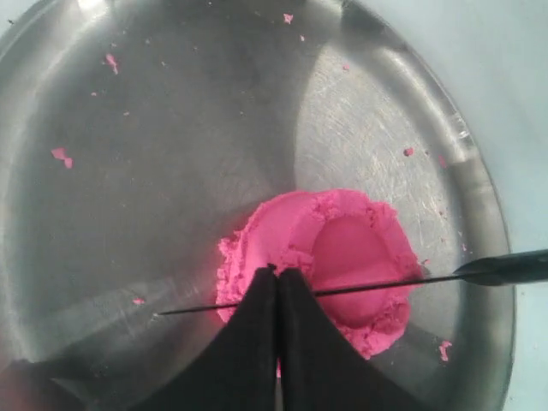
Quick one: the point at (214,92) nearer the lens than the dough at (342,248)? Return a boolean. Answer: false
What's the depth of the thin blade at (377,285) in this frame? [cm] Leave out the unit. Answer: 16.1
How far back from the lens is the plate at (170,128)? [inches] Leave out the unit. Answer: 7.0
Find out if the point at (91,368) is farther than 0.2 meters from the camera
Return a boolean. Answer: false
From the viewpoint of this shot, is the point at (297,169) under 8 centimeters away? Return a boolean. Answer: false
